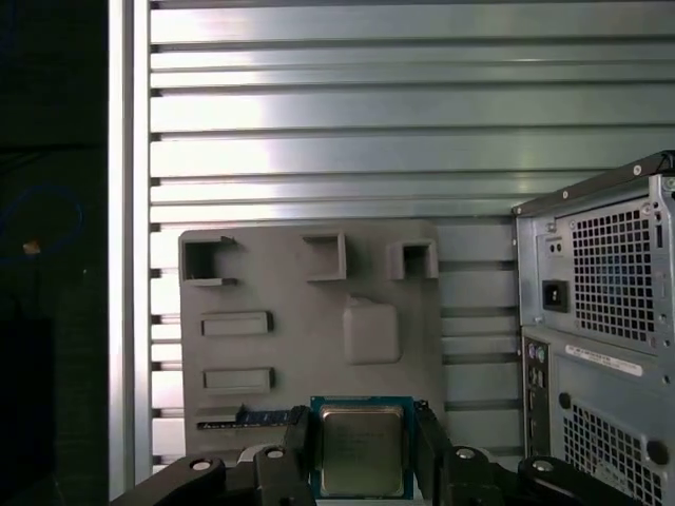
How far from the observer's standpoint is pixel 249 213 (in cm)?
36.1

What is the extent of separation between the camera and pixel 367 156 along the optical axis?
1.193ft

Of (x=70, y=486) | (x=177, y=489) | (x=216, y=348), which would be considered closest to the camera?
(x=177, y=489)

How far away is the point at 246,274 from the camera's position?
352mm

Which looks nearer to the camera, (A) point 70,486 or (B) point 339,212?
(B) point 339,212

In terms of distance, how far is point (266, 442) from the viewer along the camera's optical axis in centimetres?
34.5

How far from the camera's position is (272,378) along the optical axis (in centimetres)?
34.7

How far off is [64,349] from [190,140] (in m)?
1.121

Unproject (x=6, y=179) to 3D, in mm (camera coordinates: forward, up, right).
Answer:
(1210, 230, -972)

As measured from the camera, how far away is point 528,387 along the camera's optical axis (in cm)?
33.7

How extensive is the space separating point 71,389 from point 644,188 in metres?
1.407

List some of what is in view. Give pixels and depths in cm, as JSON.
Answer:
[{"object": "grey block fixture", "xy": [306, 349], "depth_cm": 35.0}, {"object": "cpu", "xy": [363, 452], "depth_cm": 14.3}, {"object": "slatted metal desk", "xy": [316, 117], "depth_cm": 36.5}]

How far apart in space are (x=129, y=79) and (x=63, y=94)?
111.2 cm

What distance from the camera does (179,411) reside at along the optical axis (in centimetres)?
35.5

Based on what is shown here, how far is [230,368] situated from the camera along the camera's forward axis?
1.141ft

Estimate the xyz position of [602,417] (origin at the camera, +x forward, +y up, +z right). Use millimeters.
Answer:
(241, -94, 155)

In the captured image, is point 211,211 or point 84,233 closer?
point 211,211

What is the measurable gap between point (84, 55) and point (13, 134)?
0.315 m
